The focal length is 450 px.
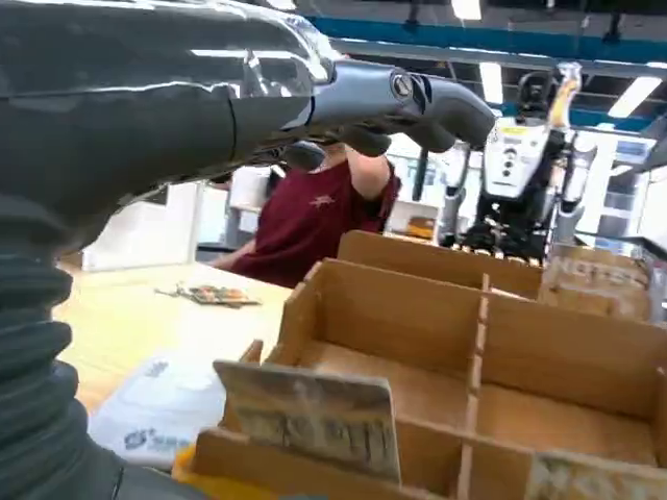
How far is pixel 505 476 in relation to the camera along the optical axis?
15.0 centimetres

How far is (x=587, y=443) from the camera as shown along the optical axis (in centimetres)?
19.9

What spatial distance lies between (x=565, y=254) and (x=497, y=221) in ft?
6.666

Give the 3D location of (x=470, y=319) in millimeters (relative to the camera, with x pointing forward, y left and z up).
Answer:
(238, -75, -38)

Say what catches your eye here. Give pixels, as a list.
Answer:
- card (310, 419)
- box (512, 353)

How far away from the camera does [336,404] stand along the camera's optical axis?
0.423 feet

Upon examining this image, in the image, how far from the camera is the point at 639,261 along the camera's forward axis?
0.702 ft

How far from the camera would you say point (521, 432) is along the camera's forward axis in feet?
0.666

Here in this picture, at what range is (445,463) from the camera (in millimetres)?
157

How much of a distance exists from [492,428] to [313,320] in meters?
0.115

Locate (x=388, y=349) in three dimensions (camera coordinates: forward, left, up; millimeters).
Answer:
(258, -32, -58)

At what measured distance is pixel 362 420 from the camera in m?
0.130

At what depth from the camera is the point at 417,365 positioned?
0.254m
